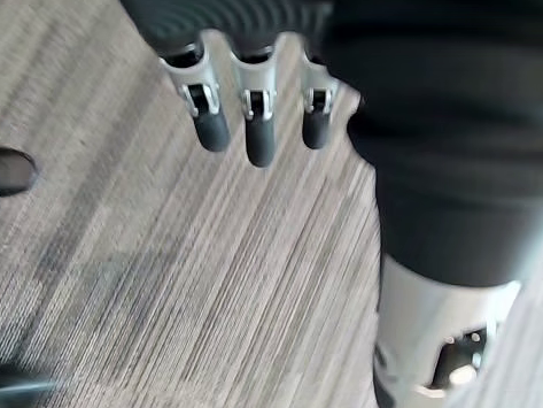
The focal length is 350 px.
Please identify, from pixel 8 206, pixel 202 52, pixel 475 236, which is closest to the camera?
pixel 475 236

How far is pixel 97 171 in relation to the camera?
0.533 meters

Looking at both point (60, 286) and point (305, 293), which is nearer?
point (60, 286)

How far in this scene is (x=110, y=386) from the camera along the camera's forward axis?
21.68 inches

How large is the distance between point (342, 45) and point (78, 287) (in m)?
0.573

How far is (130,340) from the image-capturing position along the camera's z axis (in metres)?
0.560

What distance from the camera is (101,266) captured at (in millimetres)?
541

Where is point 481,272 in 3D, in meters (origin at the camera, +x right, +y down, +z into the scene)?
(0.040, 0.013, 0.063)

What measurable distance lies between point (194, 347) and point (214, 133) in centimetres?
52.7

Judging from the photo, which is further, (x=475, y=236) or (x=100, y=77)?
(x=100, y=77)

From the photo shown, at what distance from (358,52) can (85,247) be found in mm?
559

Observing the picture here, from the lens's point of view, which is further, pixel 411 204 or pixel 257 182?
pixel 257 182

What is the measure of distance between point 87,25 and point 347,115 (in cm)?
46.7

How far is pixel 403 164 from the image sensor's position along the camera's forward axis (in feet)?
0.195

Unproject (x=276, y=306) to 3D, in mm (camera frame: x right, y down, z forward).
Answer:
(9, 198, 665)

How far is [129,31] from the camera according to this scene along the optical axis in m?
0.543

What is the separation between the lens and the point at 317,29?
0.222ft

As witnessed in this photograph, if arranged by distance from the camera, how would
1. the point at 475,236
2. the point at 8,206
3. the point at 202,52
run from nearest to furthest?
the point at 475,236 → the point at 202,52 → the point at 8,206

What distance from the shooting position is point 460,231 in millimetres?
60

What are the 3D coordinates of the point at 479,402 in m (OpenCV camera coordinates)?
(0.602, 0.575, 0.945)

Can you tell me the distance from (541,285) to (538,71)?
134.7 cm

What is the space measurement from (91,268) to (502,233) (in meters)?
0.575

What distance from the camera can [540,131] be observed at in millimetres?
51
